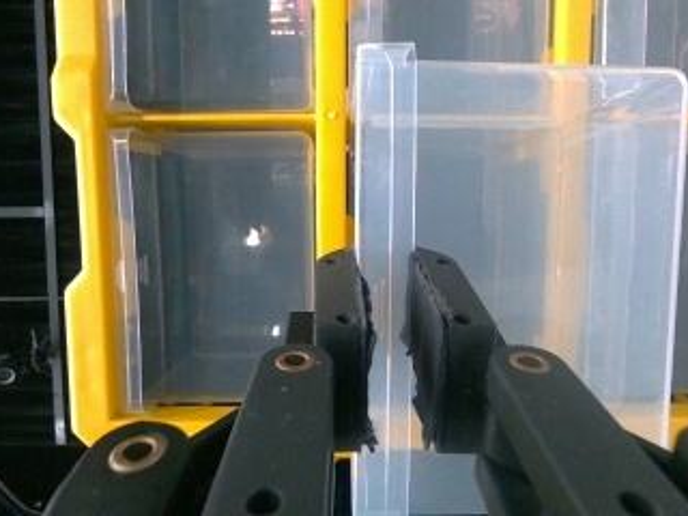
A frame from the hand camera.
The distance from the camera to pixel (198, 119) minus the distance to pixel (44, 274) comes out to -148.8cm.
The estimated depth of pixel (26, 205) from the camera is 163.0cm.
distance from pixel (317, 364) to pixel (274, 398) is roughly 1.0cm
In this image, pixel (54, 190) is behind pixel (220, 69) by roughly 144.6cm.
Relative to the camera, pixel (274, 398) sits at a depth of 6.3cm.
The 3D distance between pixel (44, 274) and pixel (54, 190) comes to 30.7cm.
